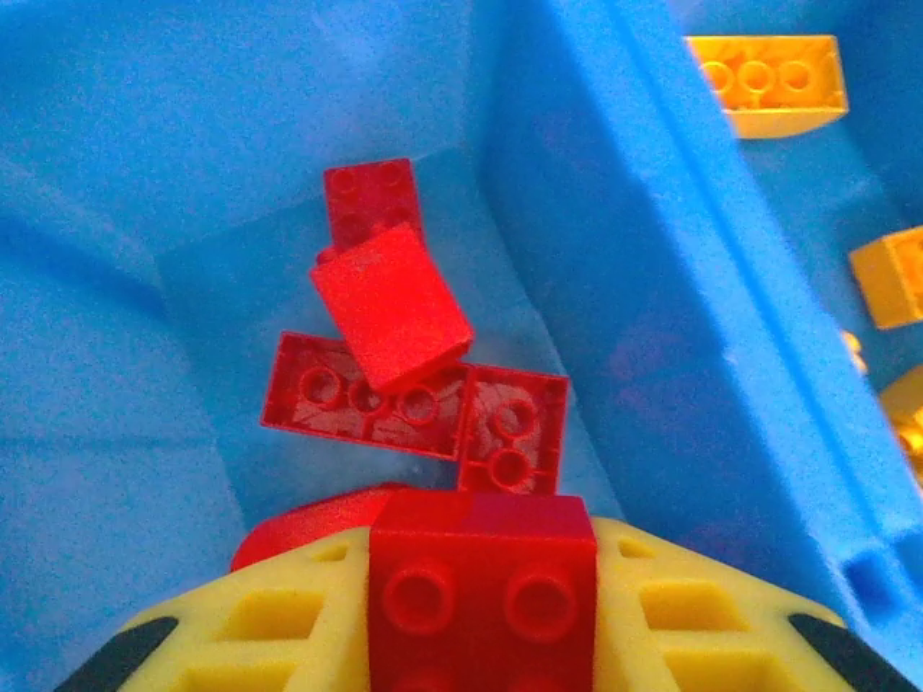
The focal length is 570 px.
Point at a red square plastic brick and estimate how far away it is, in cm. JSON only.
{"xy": [319, 395], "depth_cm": 18.7}
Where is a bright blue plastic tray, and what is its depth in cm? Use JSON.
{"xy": [607, 241], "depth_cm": 13.1}
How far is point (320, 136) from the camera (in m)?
0.180
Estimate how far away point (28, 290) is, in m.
0.137
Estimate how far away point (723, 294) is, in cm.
10.4
